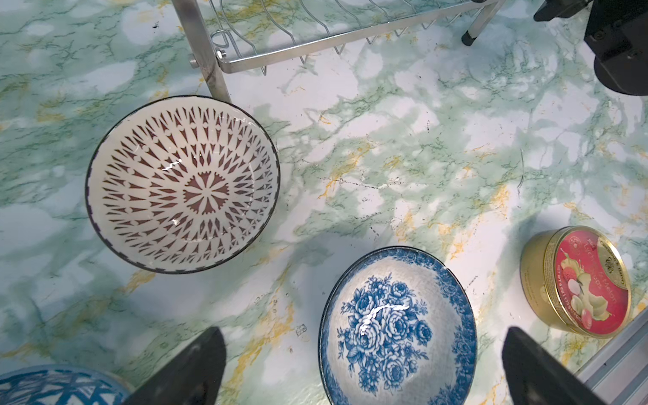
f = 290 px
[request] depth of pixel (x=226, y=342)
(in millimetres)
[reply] Approx. 241 millimetres
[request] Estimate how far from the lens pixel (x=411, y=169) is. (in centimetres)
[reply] Approx. 29.6 centimetres
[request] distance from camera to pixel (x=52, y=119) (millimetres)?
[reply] Approx. 256 millimetres
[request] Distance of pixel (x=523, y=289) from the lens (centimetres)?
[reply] Approx. 28.7 centimetres
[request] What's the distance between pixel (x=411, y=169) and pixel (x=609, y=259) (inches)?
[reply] Approx. 8.6 inches
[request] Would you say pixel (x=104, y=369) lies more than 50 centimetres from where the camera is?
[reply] No
